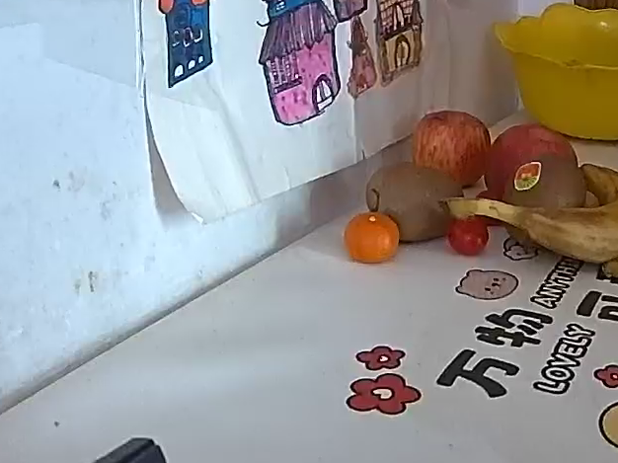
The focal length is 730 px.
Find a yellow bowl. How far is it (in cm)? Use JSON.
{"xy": [596, 75], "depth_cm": 63.2}
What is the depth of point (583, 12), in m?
0.771
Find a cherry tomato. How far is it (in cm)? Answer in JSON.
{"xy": [471, 236], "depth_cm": 44.8}
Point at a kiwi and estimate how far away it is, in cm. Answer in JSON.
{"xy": [405, 192], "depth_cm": 45.8}
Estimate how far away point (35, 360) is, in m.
0.306
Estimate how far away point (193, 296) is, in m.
0.404
